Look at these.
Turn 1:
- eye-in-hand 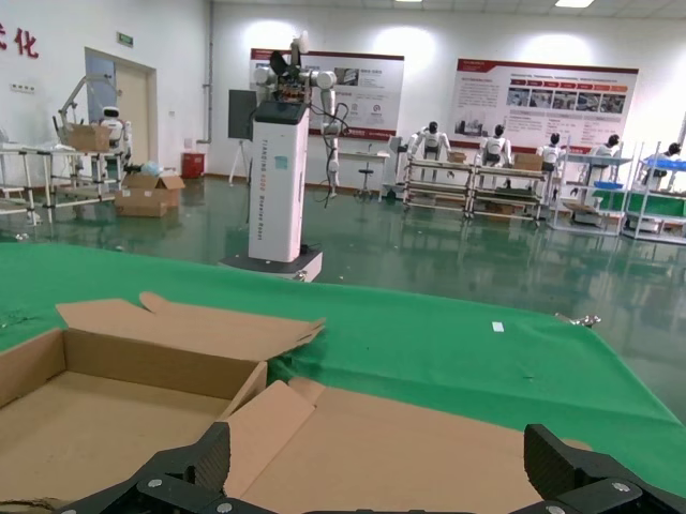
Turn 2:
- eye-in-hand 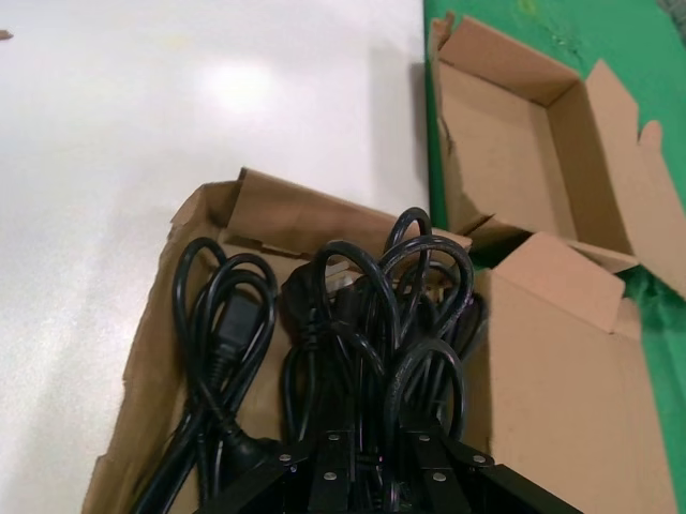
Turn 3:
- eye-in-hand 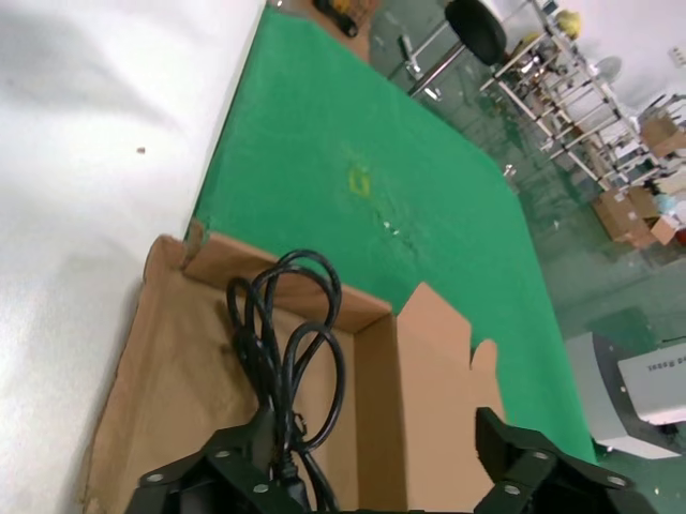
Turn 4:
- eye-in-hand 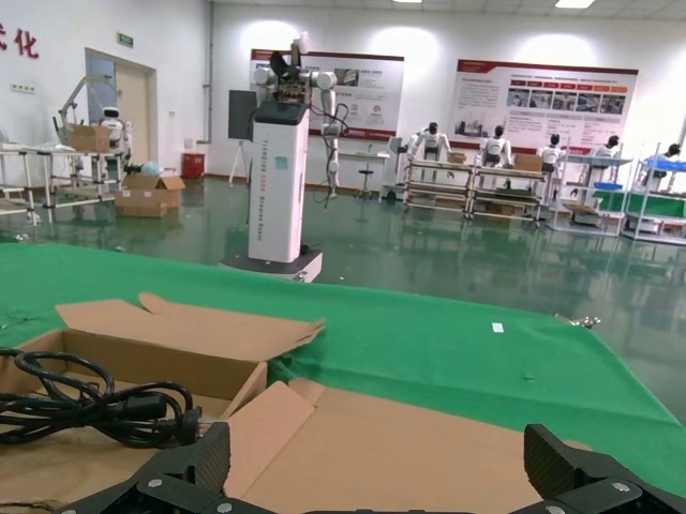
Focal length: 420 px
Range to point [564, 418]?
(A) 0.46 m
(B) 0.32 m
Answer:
(A)
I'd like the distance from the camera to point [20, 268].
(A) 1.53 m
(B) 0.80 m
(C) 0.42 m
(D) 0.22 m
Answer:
(B)
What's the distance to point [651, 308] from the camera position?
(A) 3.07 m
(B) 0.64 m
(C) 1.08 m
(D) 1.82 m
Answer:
(A)
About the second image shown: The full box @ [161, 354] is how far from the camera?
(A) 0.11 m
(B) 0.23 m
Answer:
(B)
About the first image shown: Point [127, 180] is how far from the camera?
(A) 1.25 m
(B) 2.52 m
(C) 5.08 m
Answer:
(C)
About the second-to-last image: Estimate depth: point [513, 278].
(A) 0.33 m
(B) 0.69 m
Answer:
(B)
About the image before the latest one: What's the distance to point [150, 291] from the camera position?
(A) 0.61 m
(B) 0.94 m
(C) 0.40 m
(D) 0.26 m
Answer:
(D)
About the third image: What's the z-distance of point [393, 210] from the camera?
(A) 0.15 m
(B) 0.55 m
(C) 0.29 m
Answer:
(B)
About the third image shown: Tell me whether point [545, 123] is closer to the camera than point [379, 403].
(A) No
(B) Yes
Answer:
(A)
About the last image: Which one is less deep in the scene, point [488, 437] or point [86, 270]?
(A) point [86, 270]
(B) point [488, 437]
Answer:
(B)
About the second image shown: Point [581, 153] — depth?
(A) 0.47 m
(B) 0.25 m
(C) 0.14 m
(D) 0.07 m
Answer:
(A)
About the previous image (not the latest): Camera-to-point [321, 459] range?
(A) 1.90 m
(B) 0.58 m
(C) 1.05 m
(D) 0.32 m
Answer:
(D)
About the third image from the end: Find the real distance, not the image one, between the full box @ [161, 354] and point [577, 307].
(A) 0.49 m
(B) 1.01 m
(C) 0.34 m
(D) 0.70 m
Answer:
(C)
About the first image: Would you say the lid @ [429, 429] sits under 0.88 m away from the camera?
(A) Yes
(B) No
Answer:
(A)
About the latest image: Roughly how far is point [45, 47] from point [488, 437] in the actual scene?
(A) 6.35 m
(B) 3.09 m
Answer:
(A)
